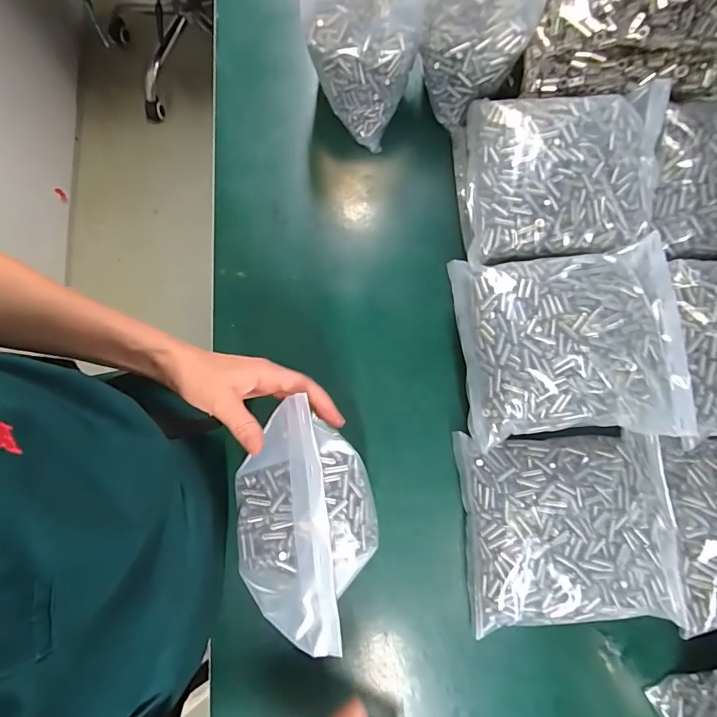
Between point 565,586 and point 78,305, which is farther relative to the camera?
point 565,586

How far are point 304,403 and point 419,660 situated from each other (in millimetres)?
295

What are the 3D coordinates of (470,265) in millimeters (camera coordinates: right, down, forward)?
(113, -94, 444)

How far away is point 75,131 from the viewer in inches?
55.38

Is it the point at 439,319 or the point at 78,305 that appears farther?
the point at 439,319

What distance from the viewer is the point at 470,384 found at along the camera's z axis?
43.3 cm

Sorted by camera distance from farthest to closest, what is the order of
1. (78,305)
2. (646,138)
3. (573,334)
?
1. (646,138)
2. (573,334)
3. (78,305)

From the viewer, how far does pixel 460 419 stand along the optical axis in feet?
1.513

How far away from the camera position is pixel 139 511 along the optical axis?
9.89 inches

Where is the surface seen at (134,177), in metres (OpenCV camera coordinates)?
(-0.755, -0.610, 1.482)

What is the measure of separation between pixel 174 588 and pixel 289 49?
0.601 metres

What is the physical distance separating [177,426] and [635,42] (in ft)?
1.792

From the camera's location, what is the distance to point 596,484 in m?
0.420

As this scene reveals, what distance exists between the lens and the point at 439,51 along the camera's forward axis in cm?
46.1

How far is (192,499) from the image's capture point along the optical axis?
1.123ft

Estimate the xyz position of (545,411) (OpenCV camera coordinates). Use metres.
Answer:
(0.167, 0.048, 0.393)

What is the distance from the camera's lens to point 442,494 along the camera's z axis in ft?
1.486

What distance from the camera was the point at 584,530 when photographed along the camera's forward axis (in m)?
0.410

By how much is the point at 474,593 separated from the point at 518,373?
0.714ft

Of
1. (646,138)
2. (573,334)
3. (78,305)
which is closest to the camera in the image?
(78,305)

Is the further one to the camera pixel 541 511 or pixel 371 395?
pixel 371 395

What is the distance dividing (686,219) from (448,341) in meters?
0.251

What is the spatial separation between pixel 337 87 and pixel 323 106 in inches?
2.16
